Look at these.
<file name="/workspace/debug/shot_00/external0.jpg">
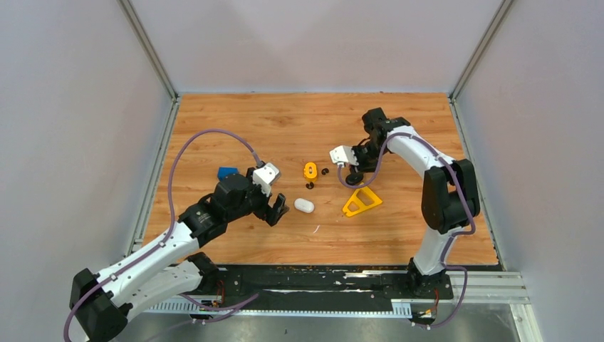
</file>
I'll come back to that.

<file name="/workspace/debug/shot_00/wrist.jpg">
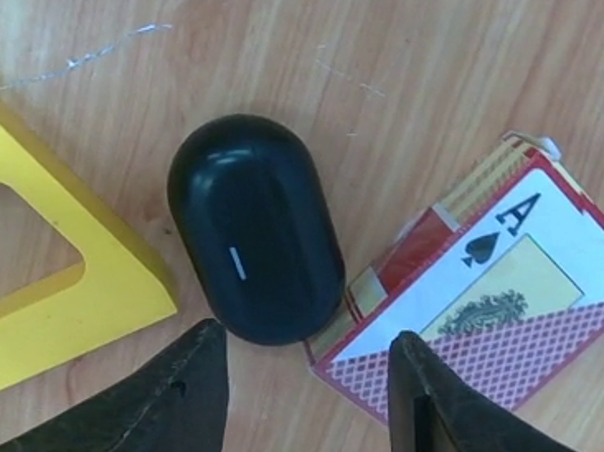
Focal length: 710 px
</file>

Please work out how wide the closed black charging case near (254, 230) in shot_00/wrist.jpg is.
1.5 inches
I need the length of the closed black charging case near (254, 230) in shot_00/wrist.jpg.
2.5 inches
